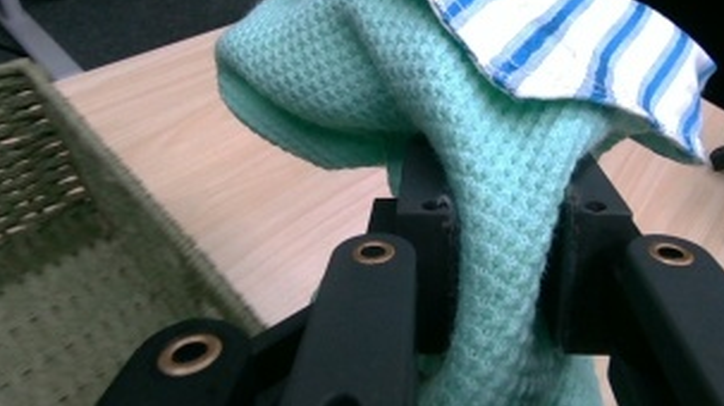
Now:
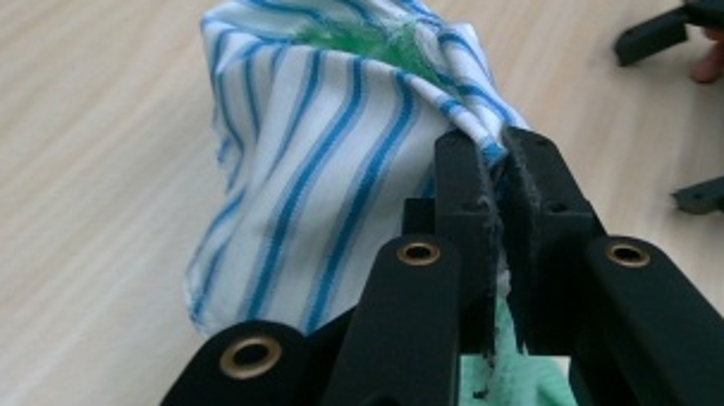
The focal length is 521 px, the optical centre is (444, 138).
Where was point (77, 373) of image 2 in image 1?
hidden
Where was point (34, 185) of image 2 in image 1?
hidden
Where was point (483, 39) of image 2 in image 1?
[632, 146]
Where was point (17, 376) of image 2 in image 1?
hidden
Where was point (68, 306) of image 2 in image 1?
hidden
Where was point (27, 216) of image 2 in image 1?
hidden
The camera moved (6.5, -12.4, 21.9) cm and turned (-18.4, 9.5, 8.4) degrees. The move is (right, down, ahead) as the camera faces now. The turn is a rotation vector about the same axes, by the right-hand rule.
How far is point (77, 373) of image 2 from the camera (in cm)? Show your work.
Match in image 1: hidden, so can't triangulate
Depth ≈ 16.8 cm
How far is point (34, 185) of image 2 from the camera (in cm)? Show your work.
Match in image 1: hidden, so can't triangulate
Depth ≈ 19.5 cm
